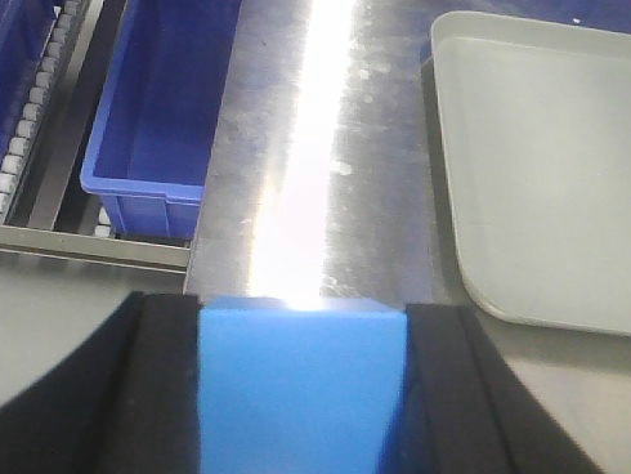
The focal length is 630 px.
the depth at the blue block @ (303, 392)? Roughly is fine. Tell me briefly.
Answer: 11 cm from the camera.
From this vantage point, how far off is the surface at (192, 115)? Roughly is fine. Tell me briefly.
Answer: I'd estimate 100 cm.
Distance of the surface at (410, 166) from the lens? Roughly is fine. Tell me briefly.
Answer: I'd estimate 36 cm.
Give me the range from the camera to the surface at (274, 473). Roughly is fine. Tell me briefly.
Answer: Roughly 11 cm.
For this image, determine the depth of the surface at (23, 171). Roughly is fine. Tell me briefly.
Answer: It's 93 cm away.
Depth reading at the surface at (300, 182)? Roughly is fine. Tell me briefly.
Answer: About 35 cm from the camera.
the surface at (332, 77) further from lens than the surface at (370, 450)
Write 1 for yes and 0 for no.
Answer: 1
